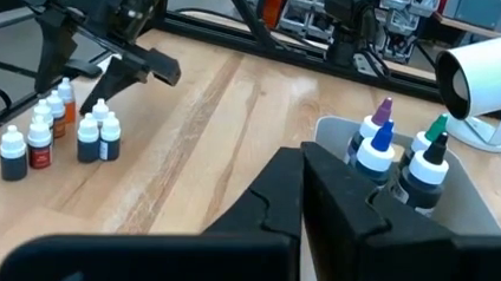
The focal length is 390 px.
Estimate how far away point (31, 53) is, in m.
2.273
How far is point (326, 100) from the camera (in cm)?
60.8
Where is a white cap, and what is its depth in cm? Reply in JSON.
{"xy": [13, 148], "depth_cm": 30.8}
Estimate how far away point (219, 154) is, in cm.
42.0
